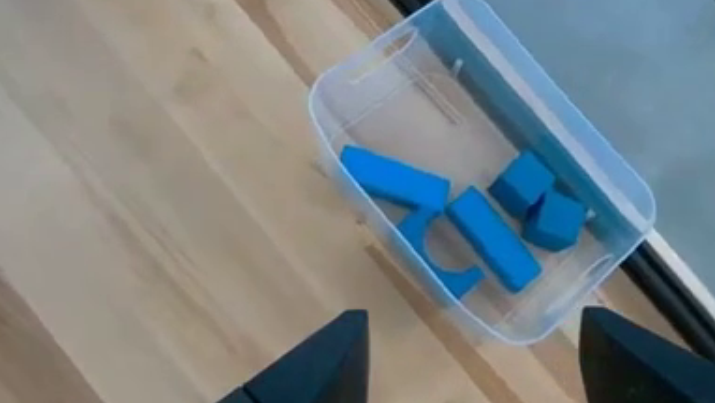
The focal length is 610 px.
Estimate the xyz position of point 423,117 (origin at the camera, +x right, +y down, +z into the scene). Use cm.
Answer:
(5.0, -6.2, 45.0)

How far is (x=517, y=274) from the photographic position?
40.4 cm

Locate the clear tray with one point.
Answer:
(601,171)

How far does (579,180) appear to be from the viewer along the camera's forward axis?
418mm

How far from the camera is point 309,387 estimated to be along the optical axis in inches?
2.95

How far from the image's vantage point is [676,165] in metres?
1.56

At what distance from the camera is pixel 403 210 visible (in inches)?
16.56

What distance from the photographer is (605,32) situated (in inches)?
65.62

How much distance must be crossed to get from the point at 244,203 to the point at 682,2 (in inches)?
70.52

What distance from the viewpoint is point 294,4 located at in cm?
46.6

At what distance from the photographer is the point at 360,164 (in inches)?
16.17

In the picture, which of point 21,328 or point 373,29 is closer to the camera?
point 21,328

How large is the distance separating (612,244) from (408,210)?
0.15 m

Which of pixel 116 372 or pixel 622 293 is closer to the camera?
pixel 116 372

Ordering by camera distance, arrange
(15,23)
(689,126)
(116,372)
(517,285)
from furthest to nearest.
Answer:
(689,126)
(15,23)
(517,285)
(116,372)

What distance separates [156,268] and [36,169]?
9.8 centimetres

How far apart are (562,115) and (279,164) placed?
19.3cm

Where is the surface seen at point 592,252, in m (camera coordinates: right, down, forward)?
(0.174, 0.037, 0.432)
